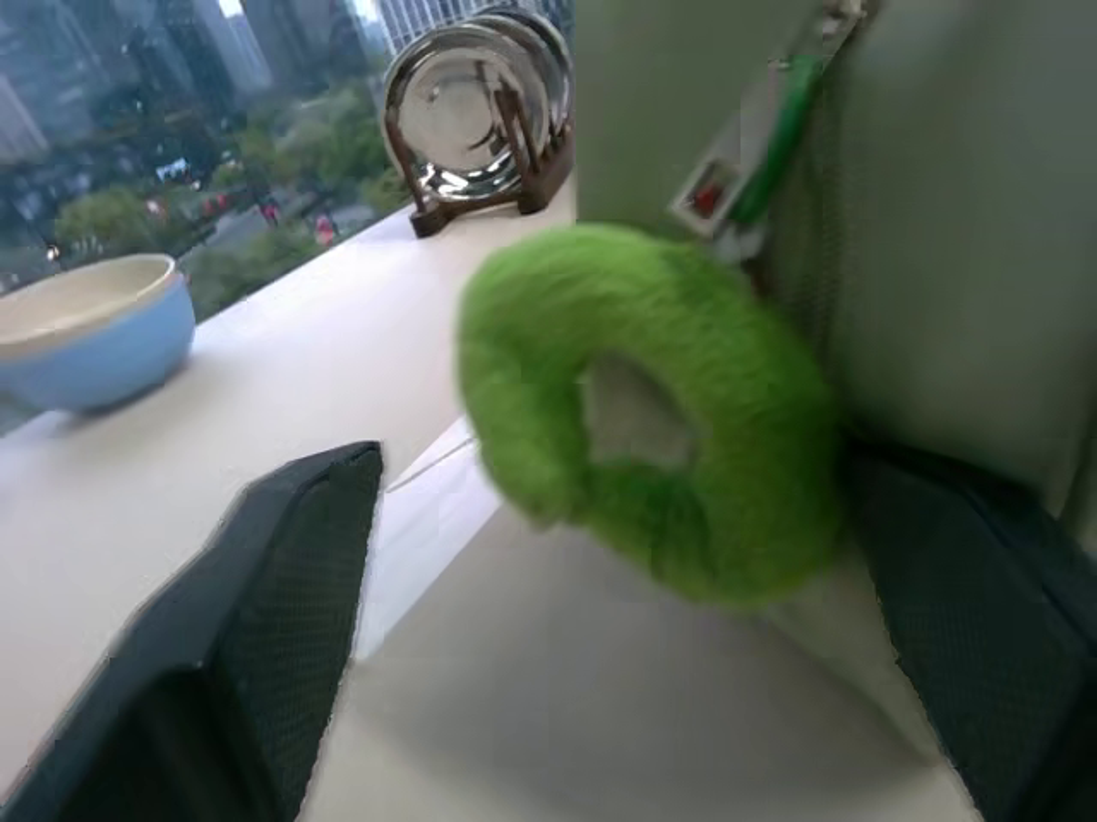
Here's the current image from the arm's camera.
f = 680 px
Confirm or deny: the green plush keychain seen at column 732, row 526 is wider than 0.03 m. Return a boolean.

True

